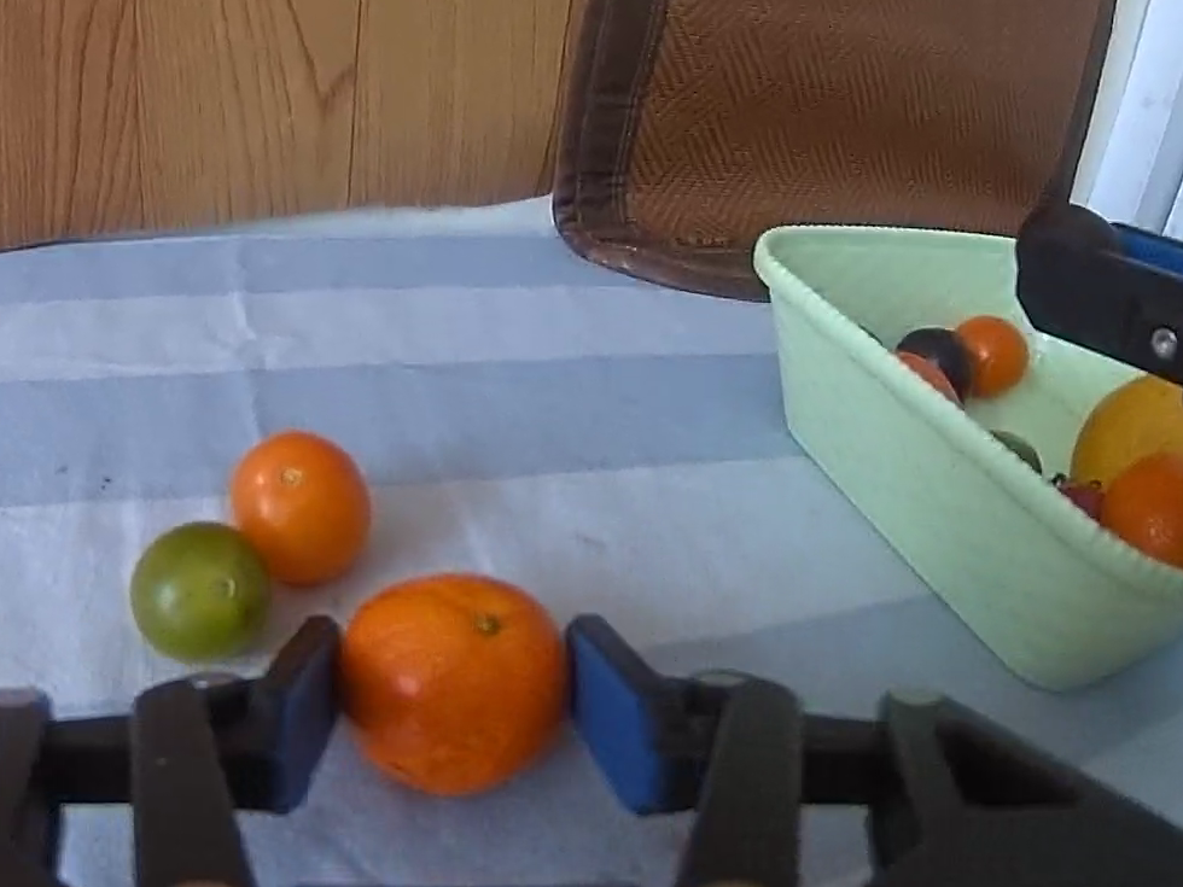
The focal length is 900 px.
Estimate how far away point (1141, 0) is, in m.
0.433
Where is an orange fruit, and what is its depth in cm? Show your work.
Position in the image: (453, 669)
Opposite edges: (339, 685), (567, 685)
Apparent span = 567 - 339 = 228 px
True span: about 3.5 cm
Depth = focal length * true span / apparent span = 900 * 3.5 / 228 = 13.8 cm
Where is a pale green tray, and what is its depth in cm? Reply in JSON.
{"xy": [1056, 593], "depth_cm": 15.9}
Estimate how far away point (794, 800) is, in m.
0.073
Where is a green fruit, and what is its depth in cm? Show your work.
Position in the image: (198, 593)
Opposite edges: (168, 531), (230, 655)
Apparent span = sqrt((230 - 168)^2 + (655 - 531)^2) = 139 px
True span: about 2.6 cm
Depth = focal length * true span / apparent span = 900 * 2.6 / 139 = 16.8 cm
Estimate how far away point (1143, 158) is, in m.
0.477
